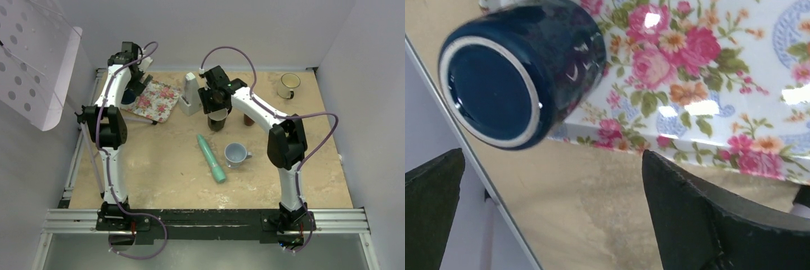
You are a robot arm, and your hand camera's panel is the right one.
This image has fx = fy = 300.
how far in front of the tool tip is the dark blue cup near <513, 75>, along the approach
Estimated 38 millimetres.
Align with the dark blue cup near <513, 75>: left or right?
Pretty sure it's left.
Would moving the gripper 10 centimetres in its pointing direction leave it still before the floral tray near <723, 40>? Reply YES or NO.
NO
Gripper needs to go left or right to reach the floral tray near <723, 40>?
Confirmed: right.
